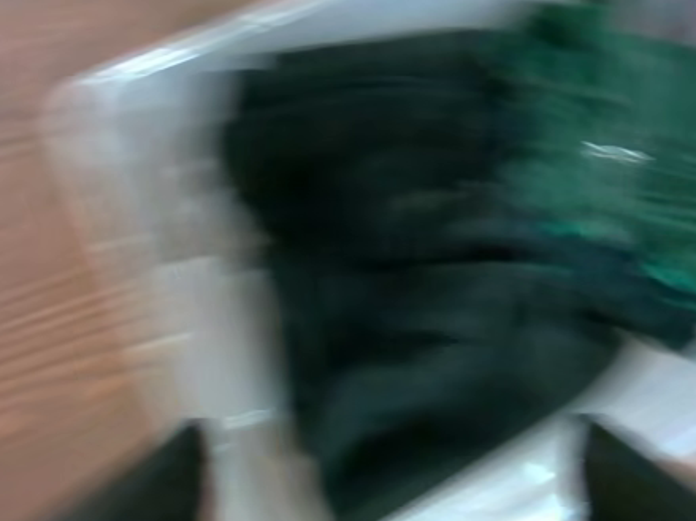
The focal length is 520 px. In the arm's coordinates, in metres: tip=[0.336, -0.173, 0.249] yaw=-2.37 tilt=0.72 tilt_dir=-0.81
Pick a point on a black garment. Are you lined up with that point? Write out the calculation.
Black garment: at (449, 341)
Spot straight below the gripper: (375, 414)
Offset right in the image ≈ 0.042 m
Offset up in the image ≈ 0.040 m
Image right, in the arm's axes = (cos(yaw), sin(yaw)) = (cos(-2.37), sin(-2.37)) = (-0.717, -0.697)
Image up, in the arm's axes = (-sin(yaw), cos(yaw)) = (0.697, -0.717)
Move = offset right × image right + offset up × image up = 0.042 × (-0.717, -0.697) + 0.040 × (0.697, -0.717) = (-0.002, -0.058) m
Goal = tip + move = (0.336, -0.173) + (-0.002, -0.058) = (0.334, -0.231) m
Length of the move = √((-0.002)² + (-0.058)²) = 0.058 m
Lined up (within 0.02 m)? 0.058 ≥ 0.02, so no
